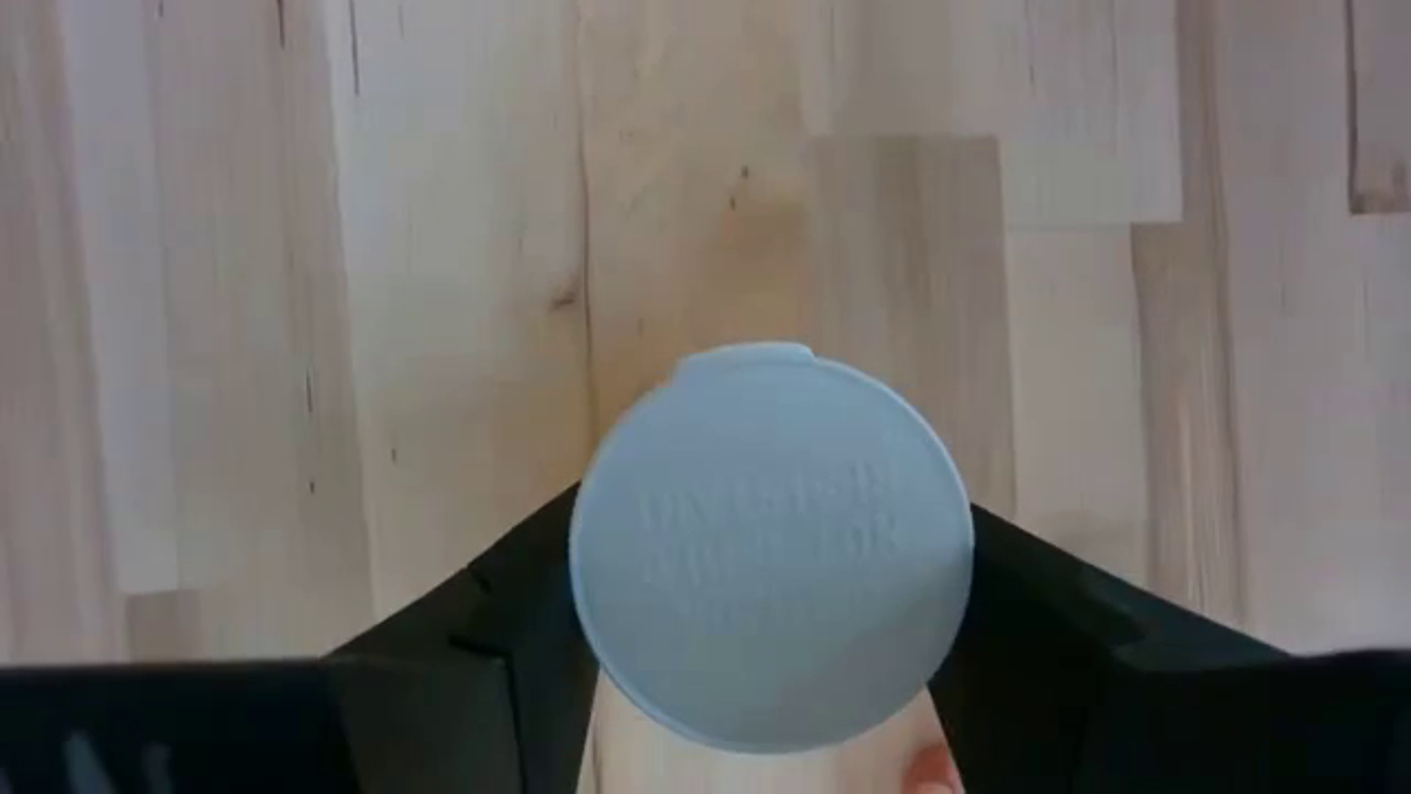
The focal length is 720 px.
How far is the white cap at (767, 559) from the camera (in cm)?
8.0
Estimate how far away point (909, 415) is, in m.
0.08
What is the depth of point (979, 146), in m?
0.16
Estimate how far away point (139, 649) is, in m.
0.14
